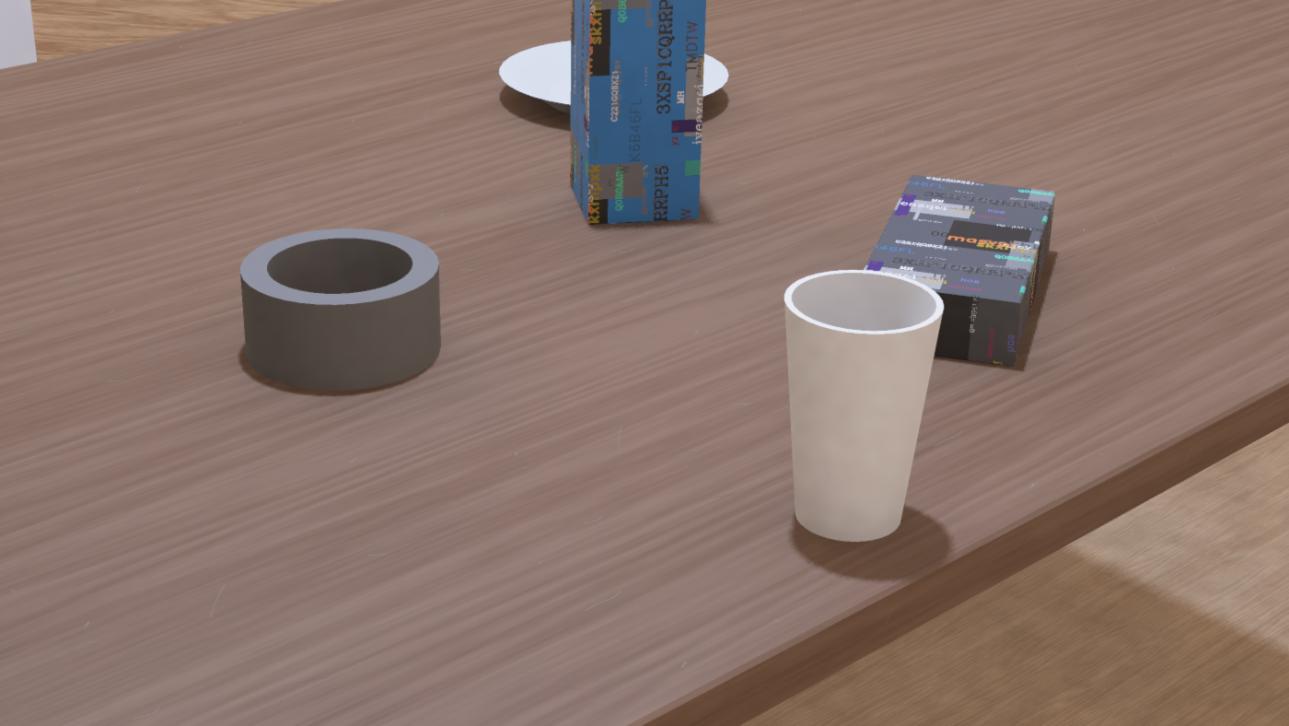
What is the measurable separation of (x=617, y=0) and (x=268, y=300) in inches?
11.92

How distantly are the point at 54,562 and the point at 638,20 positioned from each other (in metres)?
0.501

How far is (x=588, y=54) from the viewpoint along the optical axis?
1.207 metres

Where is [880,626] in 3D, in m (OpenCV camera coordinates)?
(0.102, 0.114, 0.876)

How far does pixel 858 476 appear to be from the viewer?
891 mm

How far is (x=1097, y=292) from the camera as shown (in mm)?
1172

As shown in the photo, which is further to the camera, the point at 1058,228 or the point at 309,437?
the point at 1058,228

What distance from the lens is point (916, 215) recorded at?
1.171 meters

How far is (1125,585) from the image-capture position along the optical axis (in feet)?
8.404

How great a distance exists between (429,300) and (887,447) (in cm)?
28.2

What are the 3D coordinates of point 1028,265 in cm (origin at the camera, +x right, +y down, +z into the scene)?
(21.0, -5.3, 110.6)

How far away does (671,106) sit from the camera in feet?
4.025

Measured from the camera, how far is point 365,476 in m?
0.954

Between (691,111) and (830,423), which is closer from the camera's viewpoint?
(830,423)

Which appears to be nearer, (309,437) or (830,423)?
(830,423)

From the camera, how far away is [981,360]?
1081 mm

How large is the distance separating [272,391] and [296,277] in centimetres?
8.4
